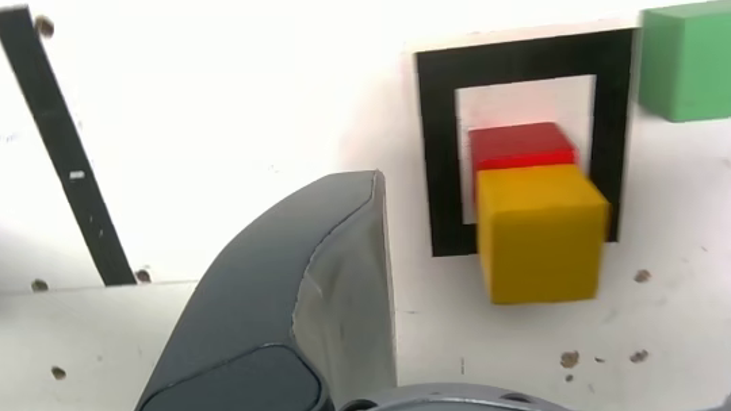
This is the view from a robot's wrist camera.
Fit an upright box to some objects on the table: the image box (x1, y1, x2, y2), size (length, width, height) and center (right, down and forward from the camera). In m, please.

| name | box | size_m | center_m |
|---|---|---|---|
| red cube | [468, 122, 577, 187] | [0.041, 0.011, 0.043] | [0.066, -0.027, 0.232] |

